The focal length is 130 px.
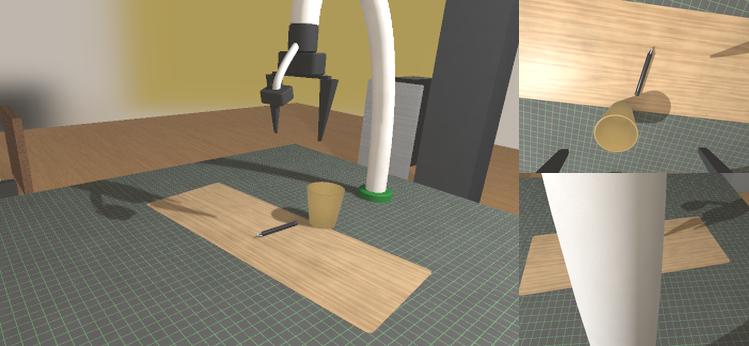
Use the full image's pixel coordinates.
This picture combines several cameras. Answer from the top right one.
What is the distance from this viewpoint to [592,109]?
323mm

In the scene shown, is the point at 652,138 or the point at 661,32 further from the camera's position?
the point at 652,138

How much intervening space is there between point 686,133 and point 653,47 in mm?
242

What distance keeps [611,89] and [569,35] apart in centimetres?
14.7

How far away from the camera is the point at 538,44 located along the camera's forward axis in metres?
0.28

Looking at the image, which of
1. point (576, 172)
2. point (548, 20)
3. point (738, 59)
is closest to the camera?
point (548, 20)

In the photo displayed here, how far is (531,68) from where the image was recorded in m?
0.29

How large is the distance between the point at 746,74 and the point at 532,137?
0.56 m

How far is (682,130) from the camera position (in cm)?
34.1

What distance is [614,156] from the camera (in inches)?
14.47

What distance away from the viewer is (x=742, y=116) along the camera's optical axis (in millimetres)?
327

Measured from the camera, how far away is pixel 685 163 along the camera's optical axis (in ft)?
1.23

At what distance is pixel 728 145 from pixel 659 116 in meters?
0.22

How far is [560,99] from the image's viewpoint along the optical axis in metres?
0.31

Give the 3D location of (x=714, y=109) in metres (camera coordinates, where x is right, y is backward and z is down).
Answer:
(0.202, -0.321, 0.058)

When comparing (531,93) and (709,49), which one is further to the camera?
(531,93)

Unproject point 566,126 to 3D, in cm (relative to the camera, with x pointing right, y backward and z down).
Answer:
(-17.8, -33.9, 10.7)

